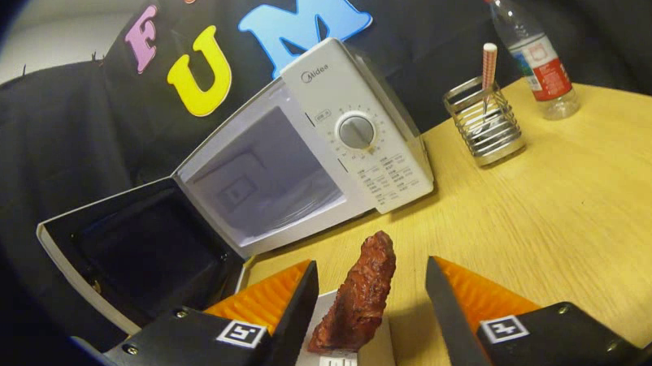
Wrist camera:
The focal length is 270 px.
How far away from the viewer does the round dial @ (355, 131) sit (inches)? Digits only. 10.9
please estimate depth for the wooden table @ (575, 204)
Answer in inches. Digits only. 5.8
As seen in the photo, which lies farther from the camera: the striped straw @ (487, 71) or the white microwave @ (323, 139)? white microwave
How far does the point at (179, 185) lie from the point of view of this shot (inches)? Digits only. 16.3
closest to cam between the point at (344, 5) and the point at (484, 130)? point at (484, 130)
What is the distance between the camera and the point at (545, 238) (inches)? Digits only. 5.9
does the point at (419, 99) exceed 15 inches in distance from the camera Yes.
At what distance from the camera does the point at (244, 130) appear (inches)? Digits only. 12.8
